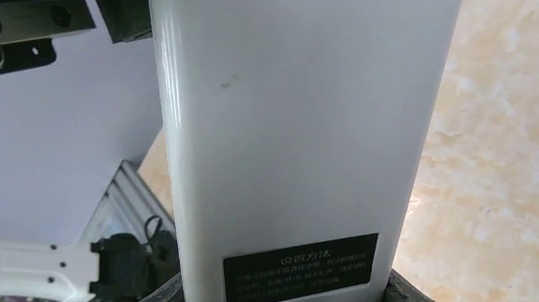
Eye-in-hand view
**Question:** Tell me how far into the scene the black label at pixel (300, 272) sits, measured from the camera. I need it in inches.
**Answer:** 3.9 inches

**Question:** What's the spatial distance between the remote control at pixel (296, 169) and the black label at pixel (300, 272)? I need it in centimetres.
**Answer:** 2.7 centimetres

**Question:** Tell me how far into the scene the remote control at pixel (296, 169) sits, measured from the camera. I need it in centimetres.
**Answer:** 8.3 centimetres

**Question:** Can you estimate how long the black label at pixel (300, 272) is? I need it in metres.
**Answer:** 0.036 metres

